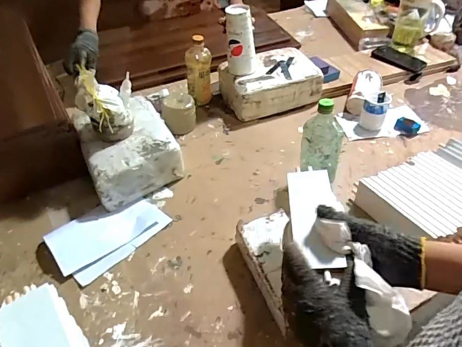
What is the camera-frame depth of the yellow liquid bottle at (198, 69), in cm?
101.3
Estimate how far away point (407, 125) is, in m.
0.90
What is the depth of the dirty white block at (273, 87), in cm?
103.8
